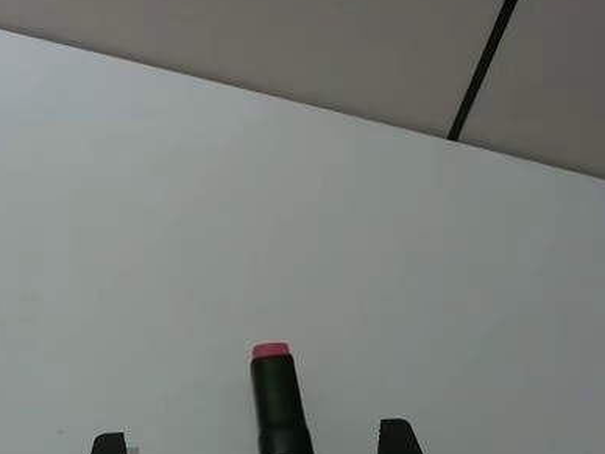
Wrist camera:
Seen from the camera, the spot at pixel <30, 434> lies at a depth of 18.5 centimeters.
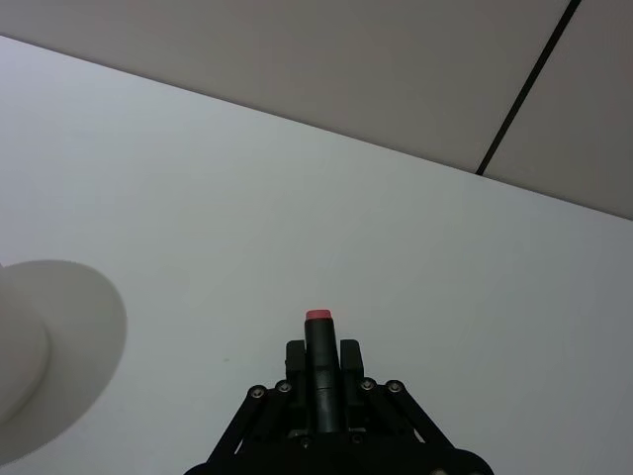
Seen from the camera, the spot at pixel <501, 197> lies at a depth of 22.8 centimeters.
